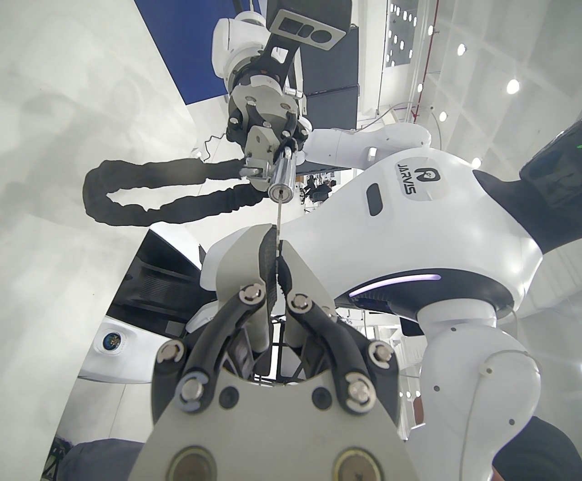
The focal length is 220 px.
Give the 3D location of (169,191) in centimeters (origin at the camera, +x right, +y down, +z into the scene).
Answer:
(-24.5, -11.9, 48.5)

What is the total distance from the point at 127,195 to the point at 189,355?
403 millimetres

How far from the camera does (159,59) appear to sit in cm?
46.5

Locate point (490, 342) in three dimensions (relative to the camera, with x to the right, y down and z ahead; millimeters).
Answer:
(237, 109, 226)

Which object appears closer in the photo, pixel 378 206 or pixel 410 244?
pixel 410 244

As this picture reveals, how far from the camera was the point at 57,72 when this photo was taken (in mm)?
262

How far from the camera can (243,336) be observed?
84mm

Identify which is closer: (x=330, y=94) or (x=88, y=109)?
(x=88, y=109)

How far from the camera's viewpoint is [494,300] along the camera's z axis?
0.266 m

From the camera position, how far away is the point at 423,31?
443.0 cm

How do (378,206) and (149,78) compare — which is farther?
(149,78)

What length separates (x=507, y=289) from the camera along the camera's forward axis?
0.846 feet

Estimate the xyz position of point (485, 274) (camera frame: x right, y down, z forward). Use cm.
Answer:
(25.6, 3.7, 25.4)

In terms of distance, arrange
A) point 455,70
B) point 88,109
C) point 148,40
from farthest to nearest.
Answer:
1. point 455,70
2. point 148,40
3. point 88,109

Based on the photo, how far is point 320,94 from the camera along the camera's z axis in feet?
11.081

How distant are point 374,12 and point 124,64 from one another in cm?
653.7

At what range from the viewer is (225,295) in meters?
0.101

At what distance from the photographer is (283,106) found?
21.6 cm

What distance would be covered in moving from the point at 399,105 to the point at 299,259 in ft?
24.089

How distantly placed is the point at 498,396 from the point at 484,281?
129 millimetres

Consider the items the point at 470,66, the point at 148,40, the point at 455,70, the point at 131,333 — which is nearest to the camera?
the point at 148,40

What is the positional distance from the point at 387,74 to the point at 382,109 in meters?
0.802

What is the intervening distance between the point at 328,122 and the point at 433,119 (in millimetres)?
3395
